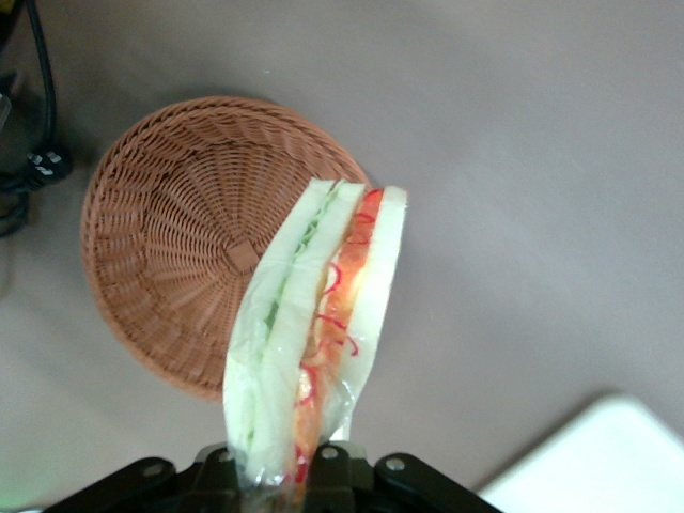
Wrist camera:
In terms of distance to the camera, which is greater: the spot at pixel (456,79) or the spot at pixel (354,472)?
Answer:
The spot at pixel (456,79)
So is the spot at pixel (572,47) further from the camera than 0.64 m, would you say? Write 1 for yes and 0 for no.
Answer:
0
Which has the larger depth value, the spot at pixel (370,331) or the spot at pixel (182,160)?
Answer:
The spot at pixel (182,160)
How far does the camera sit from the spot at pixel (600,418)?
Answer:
0.44 m
